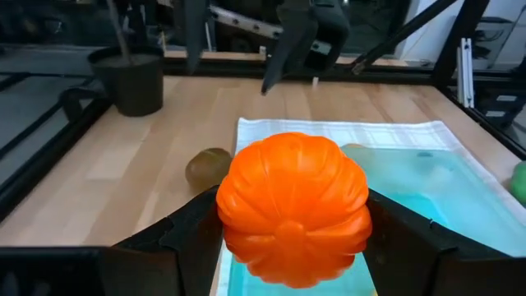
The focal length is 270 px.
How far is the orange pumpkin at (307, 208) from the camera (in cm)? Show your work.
Real span ≈ 4.6 cm
Edges: (219, 218), (366, 202)
Span in the image = √((366 − 219)² + (218 − 202)²) = 148 px
Depth = focal length × real span ÷ span in the image = 270 × 4.6 ÷ 148 = 8.4 cm
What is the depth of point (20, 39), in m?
3.322
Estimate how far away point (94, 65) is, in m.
0.418
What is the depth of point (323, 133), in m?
0.459
